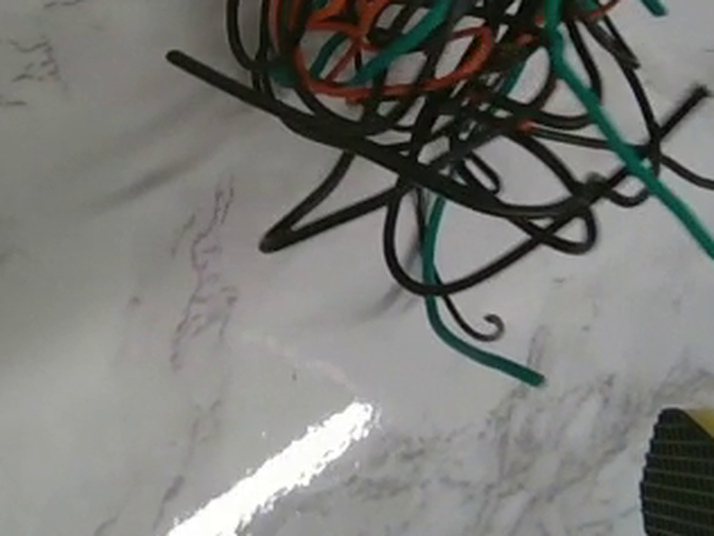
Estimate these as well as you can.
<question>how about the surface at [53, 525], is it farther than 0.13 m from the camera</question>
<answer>yes</answer>
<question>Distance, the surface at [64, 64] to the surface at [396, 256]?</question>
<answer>about 0.092 m</answer>
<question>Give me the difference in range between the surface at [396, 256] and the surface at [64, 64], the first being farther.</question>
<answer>about 0.043 m</answer>
